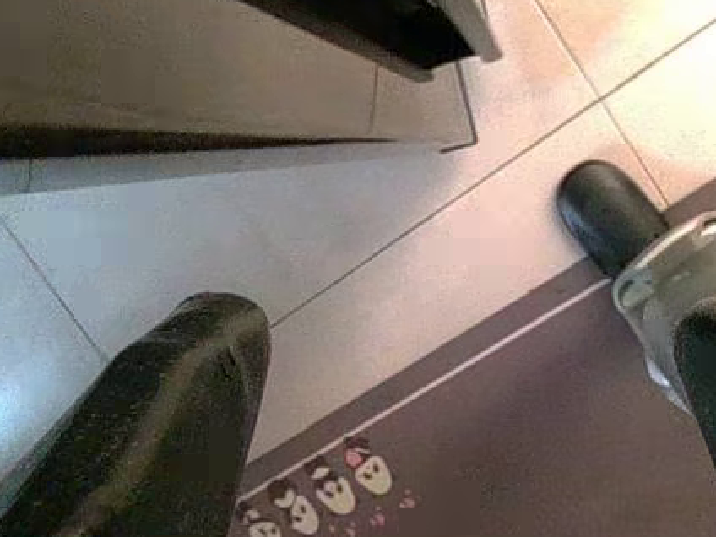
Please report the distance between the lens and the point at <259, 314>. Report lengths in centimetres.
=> Roughly 10.5cm
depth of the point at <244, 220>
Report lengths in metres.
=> Roughly 0.661m
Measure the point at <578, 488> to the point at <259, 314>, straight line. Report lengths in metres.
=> Roughly 0.606m
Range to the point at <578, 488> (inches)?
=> Roughly 24.8in
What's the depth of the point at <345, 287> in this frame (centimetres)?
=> Roughly 65.6cm
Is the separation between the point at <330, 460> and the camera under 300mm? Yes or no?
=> No
